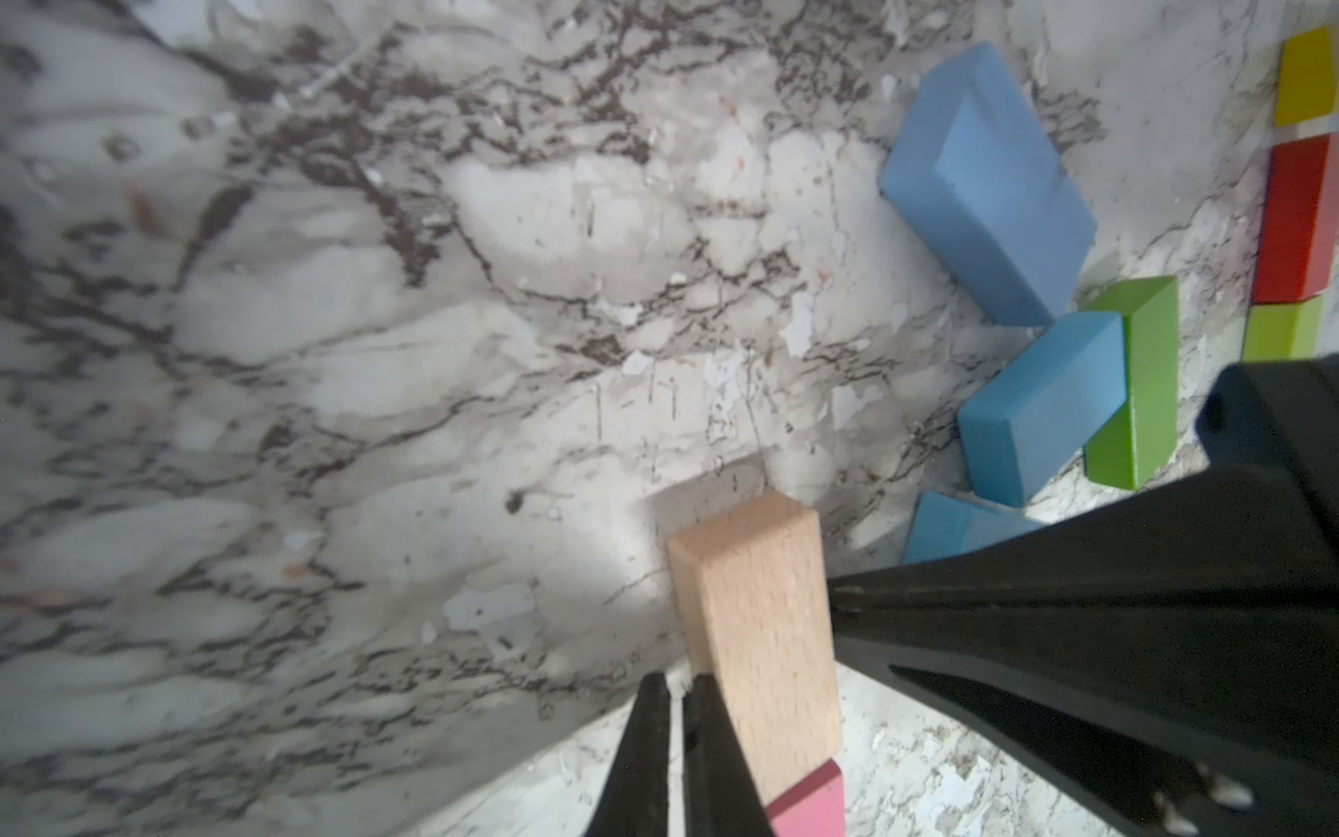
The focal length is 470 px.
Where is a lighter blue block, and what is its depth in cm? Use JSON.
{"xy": [973, 178], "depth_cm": 10.0}
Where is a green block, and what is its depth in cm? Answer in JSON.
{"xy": [1132, 446], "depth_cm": 15.3}
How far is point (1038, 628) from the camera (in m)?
0.07
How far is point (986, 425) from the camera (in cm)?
12.6
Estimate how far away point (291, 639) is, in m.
0.07
